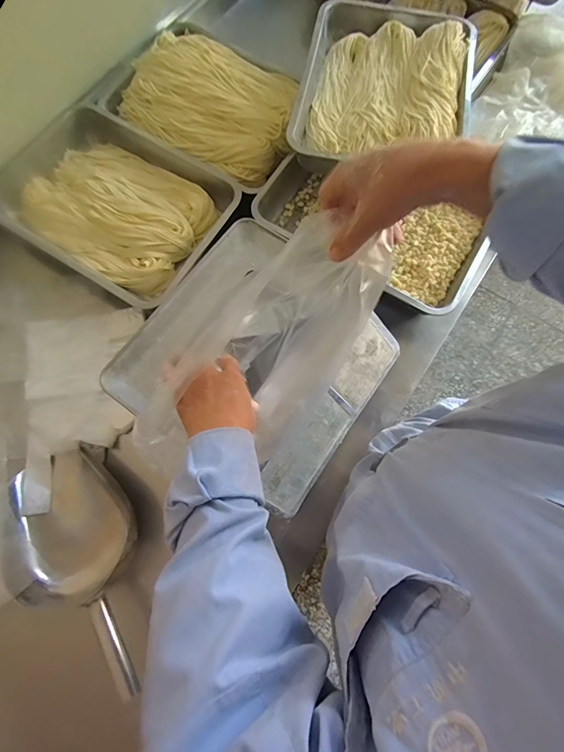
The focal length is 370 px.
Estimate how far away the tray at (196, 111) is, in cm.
71.4
